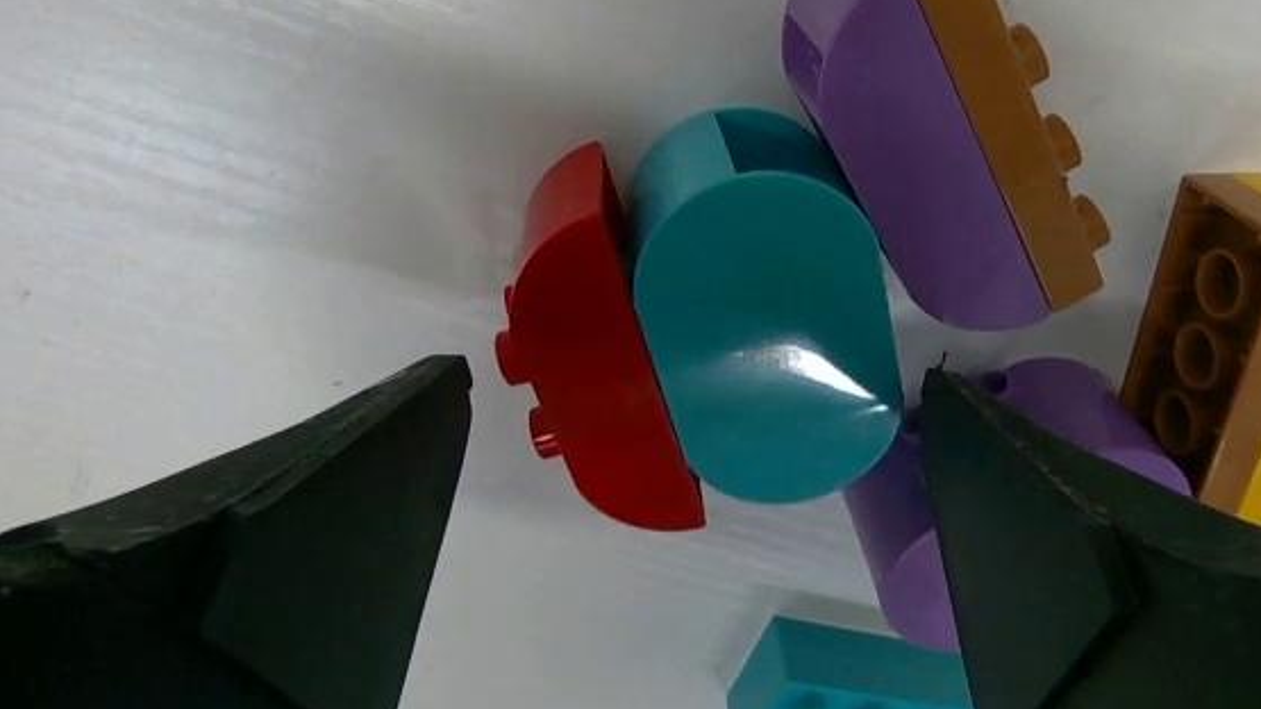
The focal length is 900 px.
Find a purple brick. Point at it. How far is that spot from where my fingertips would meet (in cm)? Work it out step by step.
Where the fingertips would meet: at (688, 385), depth ≈ 14.9 cm
Purple brick: at (857, 48), depth ≈ 12.0 cm
Forward = object depth - fingertip depth = 12.0 - 14.9 = -2.9 cm
Right of the fingertips ≈ 2.4 cm
Down from the fingertips ≈ -4.8 cm
Total distance = sqrt(forward^2 + right^2 + down^2) = sqrt((-2.9)^2 + 2.4^2 + (-4.8)^2) = 6.1 cm
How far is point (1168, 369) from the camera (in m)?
0.181
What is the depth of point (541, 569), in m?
0.199
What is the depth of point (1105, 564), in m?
0.075
